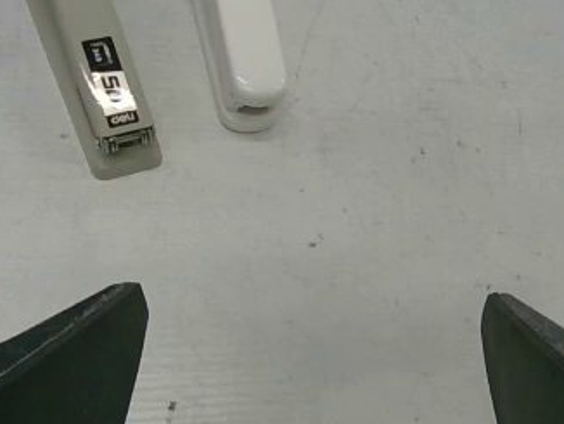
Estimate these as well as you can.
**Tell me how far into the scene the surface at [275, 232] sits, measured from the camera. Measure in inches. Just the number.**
12.7

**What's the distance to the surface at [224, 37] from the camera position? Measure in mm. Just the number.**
317

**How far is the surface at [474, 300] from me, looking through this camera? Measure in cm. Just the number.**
32.8

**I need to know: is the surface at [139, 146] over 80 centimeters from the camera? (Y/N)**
N.

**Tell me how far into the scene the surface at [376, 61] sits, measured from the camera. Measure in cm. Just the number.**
38.0

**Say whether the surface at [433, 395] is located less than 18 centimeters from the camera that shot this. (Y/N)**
N.

